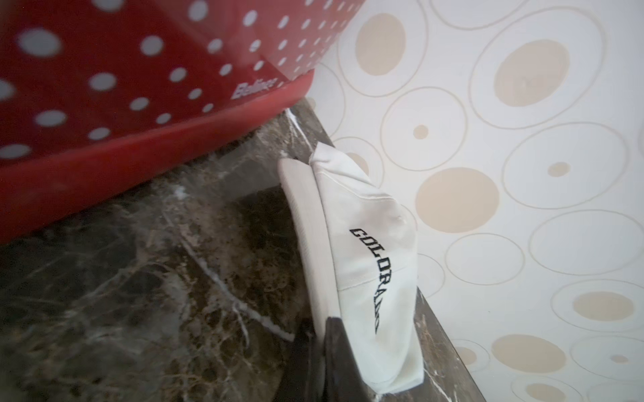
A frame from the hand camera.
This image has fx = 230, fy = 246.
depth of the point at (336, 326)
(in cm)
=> 8.5 centimetres.
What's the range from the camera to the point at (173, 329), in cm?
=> 11.8 centimetres.
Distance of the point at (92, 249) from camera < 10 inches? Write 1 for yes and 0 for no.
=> 1
